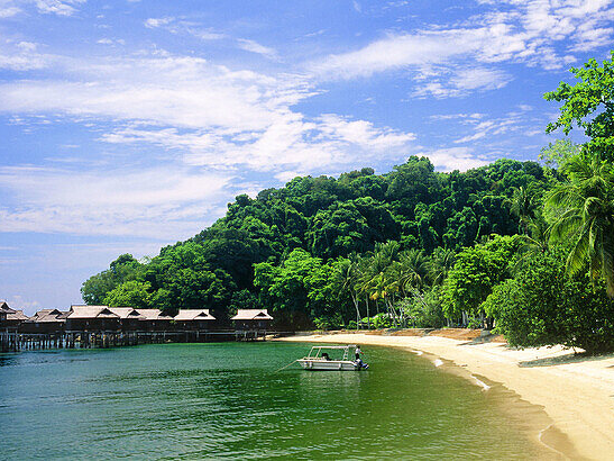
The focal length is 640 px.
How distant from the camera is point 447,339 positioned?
63.7 metres

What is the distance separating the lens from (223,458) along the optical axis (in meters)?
15.9

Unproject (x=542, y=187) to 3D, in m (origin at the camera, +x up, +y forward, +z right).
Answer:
(4.82, 67.90, 26.29)

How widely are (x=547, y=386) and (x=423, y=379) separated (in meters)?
8.18

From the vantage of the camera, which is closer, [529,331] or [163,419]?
[163,419]

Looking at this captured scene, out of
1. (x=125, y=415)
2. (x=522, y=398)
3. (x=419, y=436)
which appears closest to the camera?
(x=419, y=436)

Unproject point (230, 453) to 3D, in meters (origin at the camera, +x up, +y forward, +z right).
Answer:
(-5.57, 16.34, -1.84)

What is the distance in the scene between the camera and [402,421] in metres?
18.9

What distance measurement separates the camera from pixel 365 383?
3055 cm

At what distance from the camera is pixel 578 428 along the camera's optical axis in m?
14.7

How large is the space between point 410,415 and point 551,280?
13.7 meters

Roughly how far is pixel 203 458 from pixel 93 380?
27.1 m

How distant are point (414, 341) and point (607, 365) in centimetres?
4382

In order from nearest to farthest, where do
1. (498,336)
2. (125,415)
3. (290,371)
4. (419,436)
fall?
(419,436)
(125,415)
(290,371)
(498,336)

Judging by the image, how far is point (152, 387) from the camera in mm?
35372

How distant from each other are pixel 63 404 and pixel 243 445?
14918 millimetres

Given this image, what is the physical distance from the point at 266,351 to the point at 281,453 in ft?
180

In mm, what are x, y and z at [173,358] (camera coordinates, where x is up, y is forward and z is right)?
(-12373, 64251, -12621)

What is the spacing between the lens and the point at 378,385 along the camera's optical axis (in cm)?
2948

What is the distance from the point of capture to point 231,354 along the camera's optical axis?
67232mm

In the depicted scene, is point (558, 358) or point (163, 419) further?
point (558, 358)

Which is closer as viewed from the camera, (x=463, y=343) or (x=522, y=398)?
(x=522, y=398)

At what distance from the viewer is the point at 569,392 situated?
2048cm
